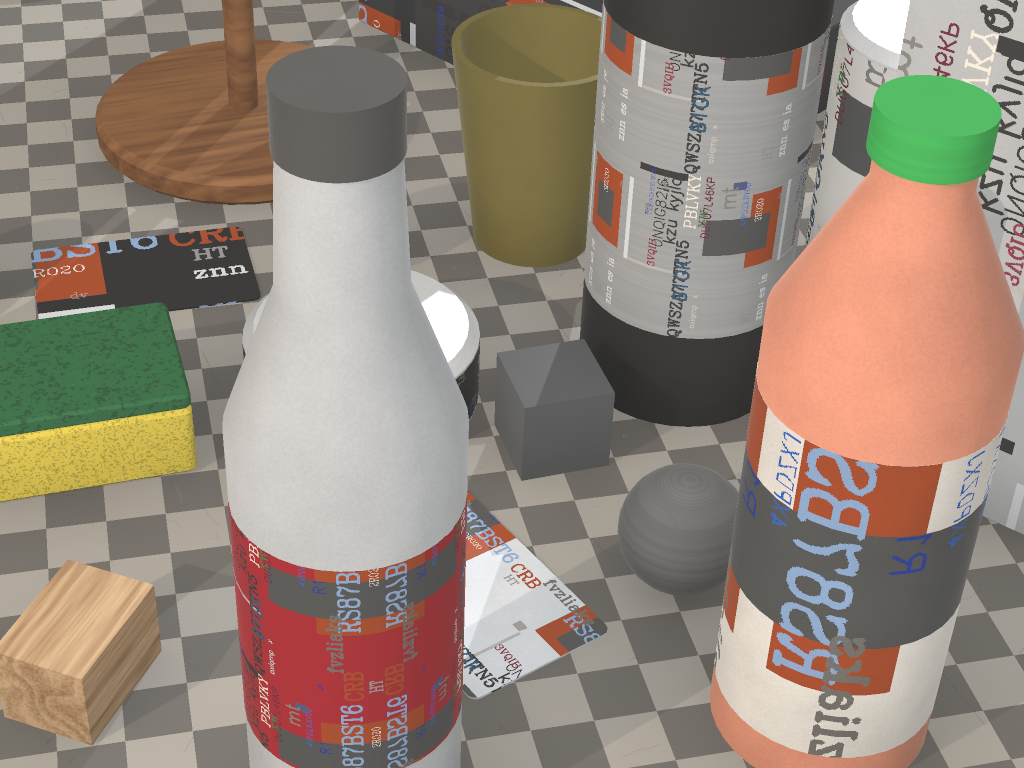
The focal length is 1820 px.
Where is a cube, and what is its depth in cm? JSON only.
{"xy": [553, 409], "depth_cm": 62.6}
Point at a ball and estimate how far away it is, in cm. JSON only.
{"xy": [679, 528], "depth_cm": 57.1}
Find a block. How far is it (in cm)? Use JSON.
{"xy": [78, 651], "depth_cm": 53.1}
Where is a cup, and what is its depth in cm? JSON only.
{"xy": [528, 128], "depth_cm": 69.9}
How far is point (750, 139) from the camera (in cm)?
59.7
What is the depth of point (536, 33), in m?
0.74
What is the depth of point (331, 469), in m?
0.42
